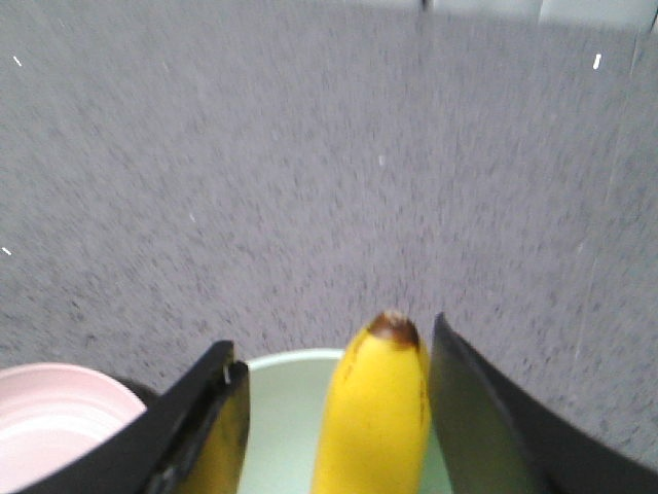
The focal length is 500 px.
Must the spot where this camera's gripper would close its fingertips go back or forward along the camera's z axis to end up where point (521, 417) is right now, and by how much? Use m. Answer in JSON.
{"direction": "back", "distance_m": 0.038}

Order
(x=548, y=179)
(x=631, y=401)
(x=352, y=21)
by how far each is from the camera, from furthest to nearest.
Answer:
(x=352, y=21), (x=548, y=179), (x=631, y=401)

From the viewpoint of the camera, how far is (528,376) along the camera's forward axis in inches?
11.07

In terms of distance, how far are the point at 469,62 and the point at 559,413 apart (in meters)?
0.306

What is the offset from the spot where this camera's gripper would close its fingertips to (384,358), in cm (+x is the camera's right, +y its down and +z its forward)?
(1.6, 0.8, 4.6)

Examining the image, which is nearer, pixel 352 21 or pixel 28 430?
pixel 28 430

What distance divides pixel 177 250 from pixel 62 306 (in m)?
0.085

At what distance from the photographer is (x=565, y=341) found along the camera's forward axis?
0.290 meters

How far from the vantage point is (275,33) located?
1.717ft

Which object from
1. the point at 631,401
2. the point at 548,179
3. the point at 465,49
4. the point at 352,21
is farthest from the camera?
the point at 352,21

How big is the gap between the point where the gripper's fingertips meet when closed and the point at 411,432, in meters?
0.062

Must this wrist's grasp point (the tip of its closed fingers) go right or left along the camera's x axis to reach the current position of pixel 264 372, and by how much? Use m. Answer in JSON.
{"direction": "left", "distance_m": 0.028}

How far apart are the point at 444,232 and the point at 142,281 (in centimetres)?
21.3

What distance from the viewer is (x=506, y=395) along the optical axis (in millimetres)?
84

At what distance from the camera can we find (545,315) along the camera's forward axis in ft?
0.987

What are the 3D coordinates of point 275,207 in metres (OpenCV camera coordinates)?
(-0.038, -0.021, 0.381)

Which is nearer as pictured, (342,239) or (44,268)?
(342,239)

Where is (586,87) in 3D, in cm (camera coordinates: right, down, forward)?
(20.9, -11.8, 40.9)

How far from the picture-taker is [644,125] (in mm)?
377

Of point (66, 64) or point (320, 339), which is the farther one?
point (66, 64)

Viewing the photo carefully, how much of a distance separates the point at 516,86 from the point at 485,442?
0.399 m

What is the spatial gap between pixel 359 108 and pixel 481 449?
15.01 inches

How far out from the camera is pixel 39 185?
1.424ft

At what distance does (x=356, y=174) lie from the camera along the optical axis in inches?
15.35

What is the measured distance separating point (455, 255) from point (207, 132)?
24.4 centimetres

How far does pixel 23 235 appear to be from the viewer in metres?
0.401

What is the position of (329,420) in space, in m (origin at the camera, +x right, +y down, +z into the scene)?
(0.001, 0.064, 0.175)
